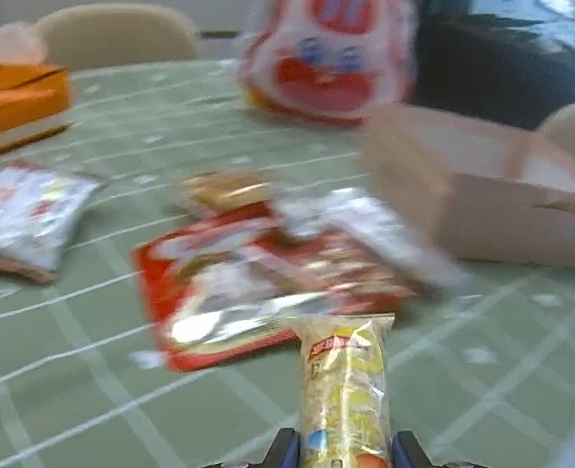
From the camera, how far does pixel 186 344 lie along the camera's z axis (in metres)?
0.263

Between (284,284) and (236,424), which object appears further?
(284,284)

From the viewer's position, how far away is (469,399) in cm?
26.2

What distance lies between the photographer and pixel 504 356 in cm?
29.5

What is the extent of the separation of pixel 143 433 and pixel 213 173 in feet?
0.804

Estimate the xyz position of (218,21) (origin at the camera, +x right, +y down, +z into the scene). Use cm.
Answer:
(-23.3, -70.0, 158.5)

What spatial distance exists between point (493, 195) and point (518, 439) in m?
0.193

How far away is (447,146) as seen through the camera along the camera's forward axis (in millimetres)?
535

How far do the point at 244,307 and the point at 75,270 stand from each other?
0.122 meters

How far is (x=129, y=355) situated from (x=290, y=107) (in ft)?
1.470

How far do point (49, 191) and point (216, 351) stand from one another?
19.1cm

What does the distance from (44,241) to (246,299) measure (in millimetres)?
140

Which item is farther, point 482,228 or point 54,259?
point 482,228

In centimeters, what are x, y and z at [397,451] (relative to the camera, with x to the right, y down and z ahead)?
(2.7, 5.3, 11.6)

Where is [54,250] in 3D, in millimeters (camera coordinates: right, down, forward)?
(-151, 6, 311)

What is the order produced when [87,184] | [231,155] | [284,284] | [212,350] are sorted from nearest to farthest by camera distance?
[212,350], [284,284], [87,184], [231,155]

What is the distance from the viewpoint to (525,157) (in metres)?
0.572

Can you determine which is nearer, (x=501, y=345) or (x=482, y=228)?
(x=501, y=345)

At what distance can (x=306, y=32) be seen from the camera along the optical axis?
0.606 m

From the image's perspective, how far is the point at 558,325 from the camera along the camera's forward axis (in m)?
0.333

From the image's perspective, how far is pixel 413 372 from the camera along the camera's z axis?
0.276m

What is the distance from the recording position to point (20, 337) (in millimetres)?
255

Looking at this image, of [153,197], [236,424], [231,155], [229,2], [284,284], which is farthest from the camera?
[229,2]
